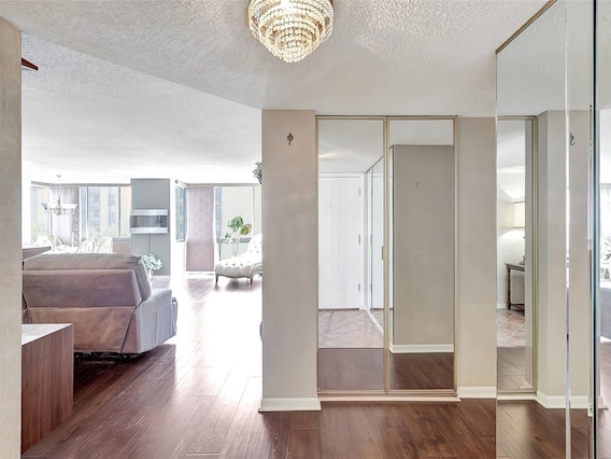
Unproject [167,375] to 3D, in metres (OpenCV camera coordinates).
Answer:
(-1.32, 1.40, 3.44)

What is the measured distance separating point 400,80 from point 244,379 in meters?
2.82

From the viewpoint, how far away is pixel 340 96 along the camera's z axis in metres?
2.50

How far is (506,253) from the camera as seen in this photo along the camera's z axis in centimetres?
207

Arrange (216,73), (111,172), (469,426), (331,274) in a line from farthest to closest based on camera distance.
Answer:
(111,172), (331,274), (469,426), (216,73)

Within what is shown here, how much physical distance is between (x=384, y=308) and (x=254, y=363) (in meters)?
1.50

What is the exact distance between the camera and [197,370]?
3544 mm

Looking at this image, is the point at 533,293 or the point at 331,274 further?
the point at 331,274

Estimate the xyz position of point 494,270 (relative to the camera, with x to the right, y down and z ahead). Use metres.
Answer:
(1.57, 0.35, 2.93)

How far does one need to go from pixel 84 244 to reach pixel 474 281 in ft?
27.9

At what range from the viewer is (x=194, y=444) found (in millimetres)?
2334

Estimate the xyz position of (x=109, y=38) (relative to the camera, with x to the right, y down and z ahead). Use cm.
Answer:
(-94, -91, 172)

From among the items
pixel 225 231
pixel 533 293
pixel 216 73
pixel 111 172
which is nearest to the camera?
pixel 533 293

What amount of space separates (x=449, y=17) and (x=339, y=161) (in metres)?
1.65

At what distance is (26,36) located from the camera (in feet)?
7.19

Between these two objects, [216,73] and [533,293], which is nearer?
[533,293]

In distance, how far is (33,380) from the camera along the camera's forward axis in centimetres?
233

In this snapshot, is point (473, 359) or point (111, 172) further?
point (111, 172)

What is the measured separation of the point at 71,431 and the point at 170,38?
2633 millimetres

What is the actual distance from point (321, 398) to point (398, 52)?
101 inches

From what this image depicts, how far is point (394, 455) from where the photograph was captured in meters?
2.19

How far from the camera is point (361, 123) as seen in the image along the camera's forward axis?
3.02 m

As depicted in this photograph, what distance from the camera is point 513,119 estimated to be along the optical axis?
1824mm
